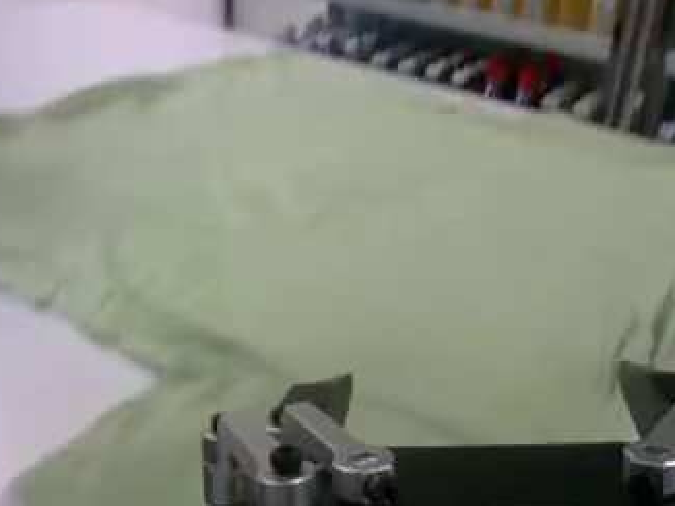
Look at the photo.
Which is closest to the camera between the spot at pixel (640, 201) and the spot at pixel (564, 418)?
the spot at pixel (564, 418)
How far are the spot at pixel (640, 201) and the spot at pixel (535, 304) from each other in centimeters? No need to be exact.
14 centimetres
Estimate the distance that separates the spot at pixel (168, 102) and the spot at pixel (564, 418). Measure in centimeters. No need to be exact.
43 centimetres
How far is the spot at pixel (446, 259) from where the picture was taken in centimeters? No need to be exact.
40 centimetres
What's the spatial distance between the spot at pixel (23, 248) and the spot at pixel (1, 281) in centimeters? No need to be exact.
3 centimetres
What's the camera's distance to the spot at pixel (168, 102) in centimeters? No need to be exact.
59 centimetres
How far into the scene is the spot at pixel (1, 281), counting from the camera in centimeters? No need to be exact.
41 centimetres
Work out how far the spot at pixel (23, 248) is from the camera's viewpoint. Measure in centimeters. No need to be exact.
43 centimetres
